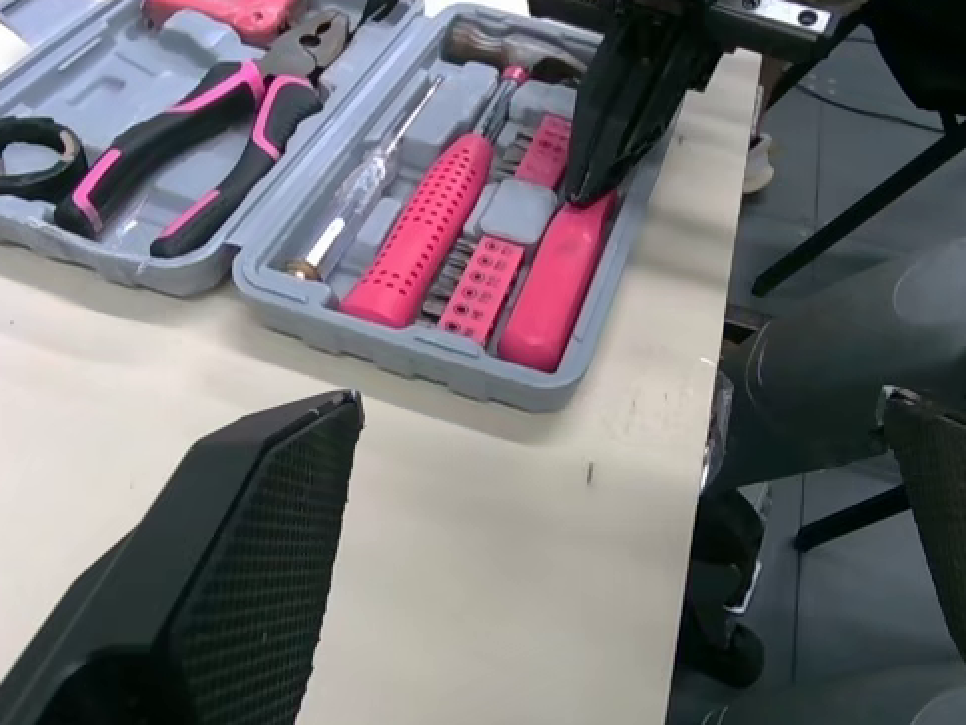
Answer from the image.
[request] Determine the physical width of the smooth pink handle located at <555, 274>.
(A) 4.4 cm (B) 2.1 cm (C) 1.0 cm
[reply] B
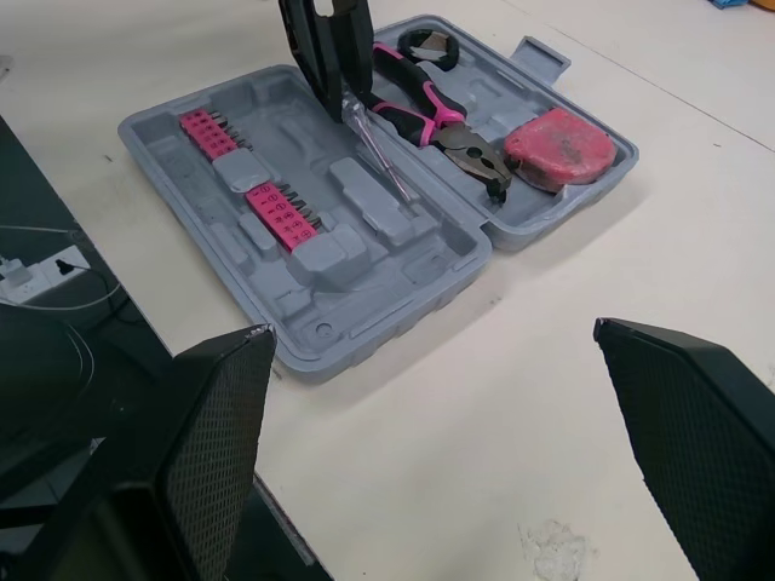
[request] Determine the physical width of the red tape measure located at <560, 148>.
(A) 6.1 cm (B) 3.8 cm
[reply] A
